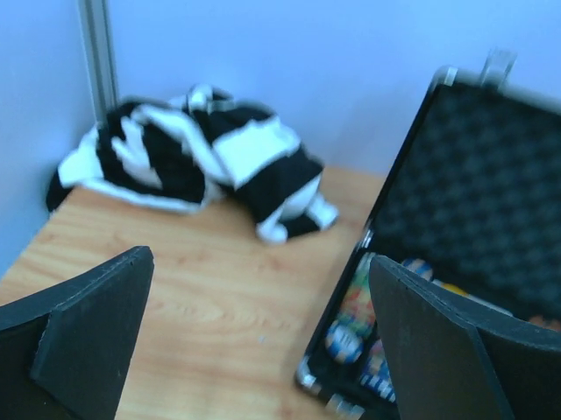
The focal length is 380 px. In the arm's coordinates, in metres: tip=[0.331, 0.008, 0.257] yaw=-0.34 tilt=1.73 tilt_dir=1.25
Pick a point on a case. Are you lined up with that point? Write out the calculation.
Case: at (501, 205)
Spot straight below the gripper: below the picture
Gap right in the picture ≈ 0.271 m
Gap up in the picture ≈ 0.217 m
Picture right, in the arm's axes = (cos(yaw), sin(yaw)) = (cos(-0.34), sin(-0.34)) = (0.943, -0.333)
Picture up, in the arm's axes = (-sin(yaw), cos(yaw)) = (0.333, 0.943)
Move = gap right · picture right + gap up · picture up = 0.271 · (0.943, -0.333) + 0.217 · (0.333, 0.943) = (0.328, 0.114) m
New position = tip + move = (0.331, 0.008) + (0.328, 0.114) = (0.659, 0.122) m
Length of the move = √(0.328² + 0.114²) = 0.347 m
Lined up (within 0.02 m)? 0.347 ≥ 0.02, so no
